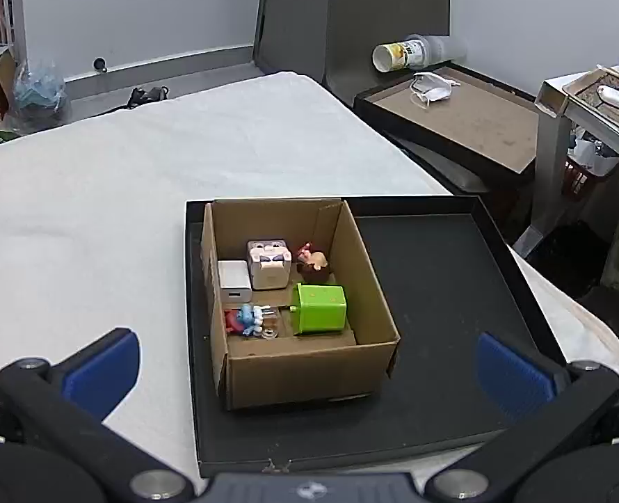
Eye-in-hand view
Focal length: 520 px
Depth estimate for the black tray at (x=441, y=296), please. Answer in centimeters. Answer in JSON.
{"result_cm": 63.1}
Estimate the true distance between the green cube at (x=319, y=307) and the white bedsheet at (x=3, y=233). Answer in centimeters. Answer in JSON.
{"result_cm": 42.2}
quick q: the mask at (x=430, y=89) under 52 centimetres from the cam? Answer in JSON.
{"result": false}
From where this photo was taken, how far away is the white bedsheet at (x=3, y=233)? Answer in centimeters. Answer in JSON.
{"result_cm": 59.4}
In three-dimensional space, how far apart are the white charger block at (x=234, y=280) and point (x=207, y=154)? Answer in centimeters. Answer in JSON.
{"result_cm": 28.3}
30 centimetres — is the green cube at (x=319, y=307) closer than that to the camera? Answer in JSON.
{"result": false}
What distance is the open cardboard box at (x=302, y=376) from the camera at? Answer in centimeters. Answer in JSON.
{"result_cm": 44.7}
Compute the norm of the vector from the black tray at (x=441, y=296) to the blue-and-red toy at (x=247, y=320). Answer in centimeters. Answer in JSON.
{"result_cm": 24.7}
